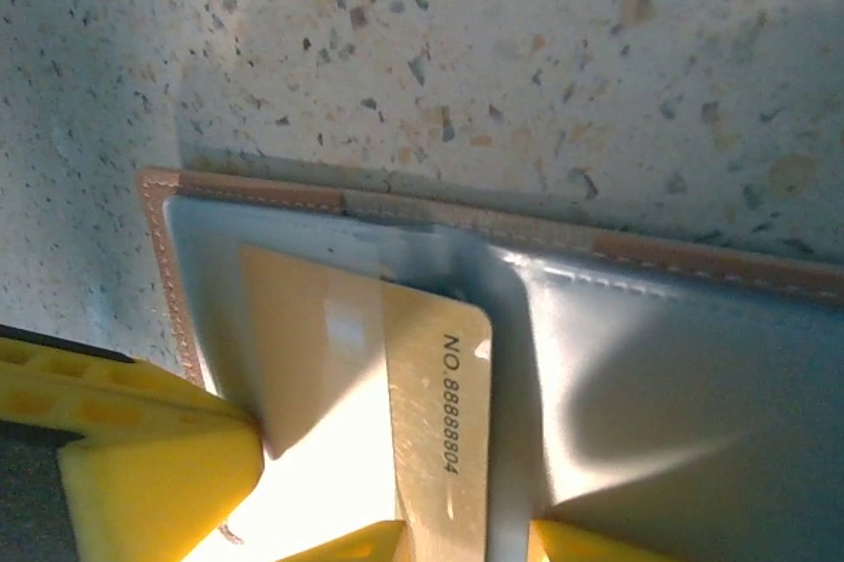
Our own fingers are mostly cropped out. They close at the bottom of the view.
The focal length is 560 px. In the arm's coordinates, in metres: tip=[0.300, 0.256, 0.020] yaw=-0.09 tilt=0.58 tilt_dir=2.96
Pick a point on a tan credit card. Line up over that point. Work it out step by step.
Tan credit card: pixel (374, 366)
Spot straight below the gripper: (484, 529)
Gap right in the image ≈ -0.022 m
Gap up in the image ≈ 0.026 m
Image right, in the arm's axes = (cos(yaw), sin(yaw)) = (cos(-0.09), sin(-0.09)) = (0.996, -0.090)
Image up, in the arm's axes = (-sin(yaw), cos(yaw)) = (0.090, 0.996)
Move = gap right * image right + gap up * image up = -0.022 * (0.996, -0.090) + 0.026 * (0.090, 0.996) = (-0.020, 0.028) m
New position = tip + move = (0.300, 0.256) + (-0.020, 0.028) = (0.280, 0.284) m
Distance to move = sqrt((-0.020)^2 + 0.028^2) = 0.034 m
Lined up before moving (within 0.02 m)? 0.034 >= 0.02, so no
